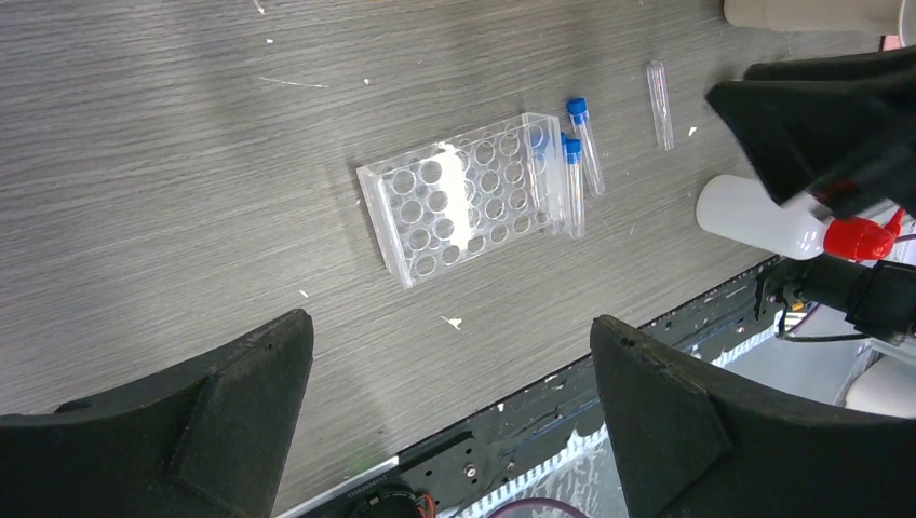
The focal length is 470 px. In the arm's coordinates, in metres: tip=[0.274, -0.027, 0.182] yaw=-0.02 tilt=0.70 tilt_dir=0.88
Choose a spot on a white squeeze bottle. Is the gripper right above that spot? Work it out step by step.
White squeeze bottle: pixel (739, 215)
Where the gripper would land: (328, 209)
Error right in the image ≈ 0.367 m
Error up in the image ≈ -0.037 m
Image right, in the arm's axes = (cos(yaw), sin(yaw)) = (cos(-0.02), sin(-0.02)) = (1.000, -0.020)
Image up, in the arm's axes = (-sin(yaw), cos(yaw)) = (0.020, 1.000)
Move = error right × image right + error up × image up = 0.367 × (1.000, -0.020) + (-0.037) × (0.020, 1.000) = (0.366, -0.044) m
Goal = tip + move = (0.274, -0.027) + (0.366, -0.044) = (0.640, -0.071) m
Distance to move = √(0.366² + (-0.044)²) = 0.369 m
Lined up (within 0.02 m)? 0.369 ≥ 0.02, so no
